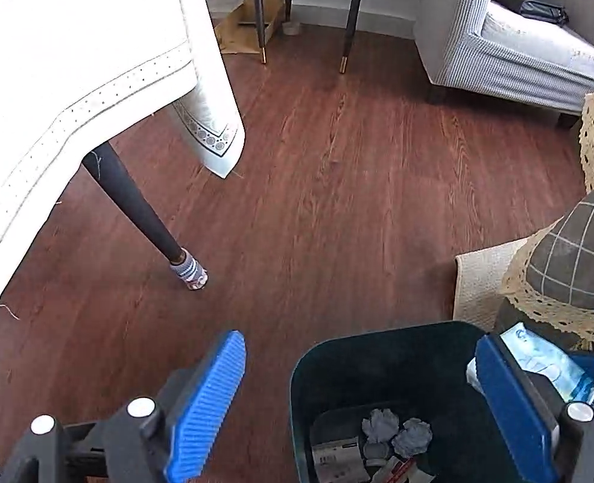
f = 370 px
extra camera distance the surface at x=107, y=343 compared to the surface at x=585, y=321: 35.7 centimeters
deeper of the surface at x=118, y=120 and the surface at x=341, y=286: The surface at x=341, y=286
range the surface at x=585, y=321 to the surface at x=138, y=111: 46.2 centimeters
